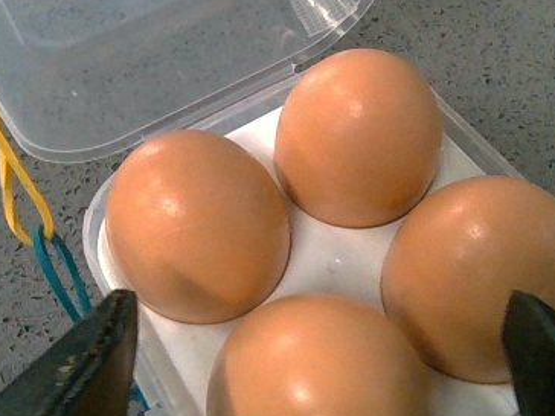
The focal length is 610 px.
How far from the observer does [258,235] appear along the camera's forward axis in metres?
0.13

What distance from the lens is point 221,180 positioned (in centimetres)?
12.7

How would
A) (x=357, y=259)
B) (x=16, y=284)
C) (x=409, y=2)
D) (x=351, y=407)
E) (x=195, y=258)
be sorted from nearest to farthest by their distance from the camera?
(x=351, y=407), (x=195, y=258), (x=357, y=259), (x=16, y=284), (x=409, y=2)

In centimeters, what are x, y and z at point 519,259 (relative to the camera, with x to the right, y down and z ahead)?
(4.5, 1.0, 11.6)

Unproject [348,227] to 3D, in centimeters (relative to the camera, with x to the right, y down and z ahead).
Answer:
(1.7, 0.5, 14.9)

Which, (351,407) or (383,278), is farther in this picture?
(383,278)

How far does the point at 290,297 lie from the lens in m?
0.12

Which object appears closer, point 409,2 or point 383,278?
point 383,278

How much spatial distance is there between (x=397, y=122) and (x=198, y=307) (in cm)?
6.0

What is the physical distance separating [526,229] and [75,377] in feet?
0.28

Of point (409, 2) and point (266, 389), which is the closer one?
point (266, 389)

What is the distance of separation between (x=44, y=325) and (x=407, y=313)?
10.1 cm

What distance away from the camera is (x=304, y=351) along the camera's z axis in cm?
10.8

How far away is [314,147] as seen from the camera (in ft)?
0.46

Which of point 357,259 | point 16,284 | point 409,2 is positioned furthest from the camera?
point 409,2

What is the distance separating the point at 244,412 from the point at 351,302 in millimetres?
29

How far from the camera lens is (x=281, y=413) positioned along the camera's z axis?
0.11 meters

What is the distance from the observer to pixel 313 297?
120 millimetres

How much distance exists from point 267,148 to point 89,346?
88 mm

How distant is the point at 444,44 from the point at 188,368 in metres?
0.16

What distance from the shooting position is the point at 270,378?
0.356ft

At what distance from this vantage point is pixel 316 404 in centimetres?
10.4

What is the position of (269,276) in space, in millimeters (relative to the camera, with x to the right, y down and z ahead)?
(-2, 15, 137)
